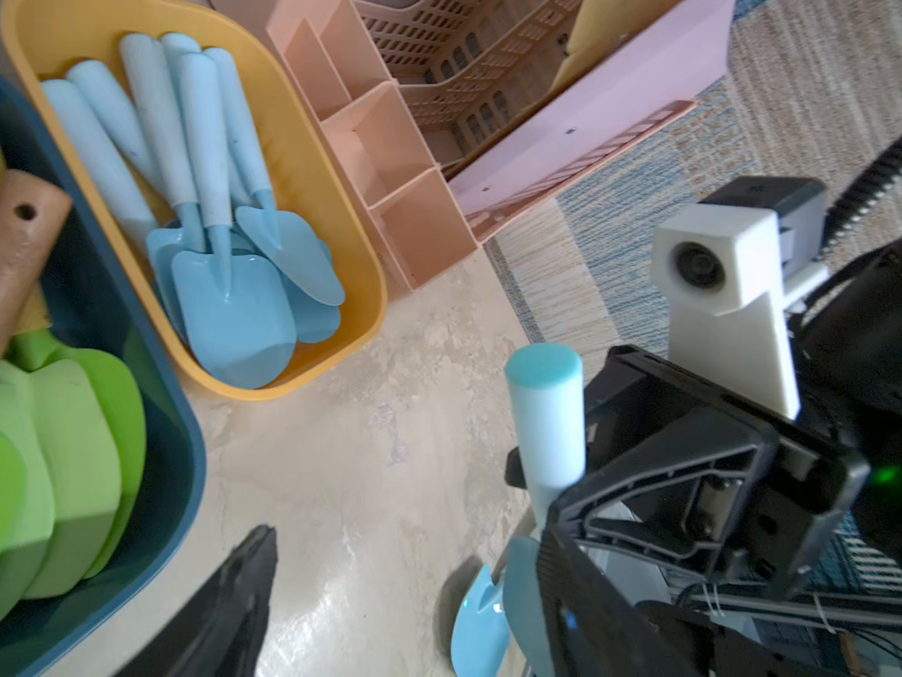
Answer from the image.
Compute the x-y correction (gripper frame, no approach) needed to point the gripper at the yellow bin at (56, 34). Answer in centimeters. 19.7cm left, 13.0cm up
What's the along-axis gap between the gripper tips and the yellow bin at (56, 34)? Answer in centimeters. roughly 19.2cm
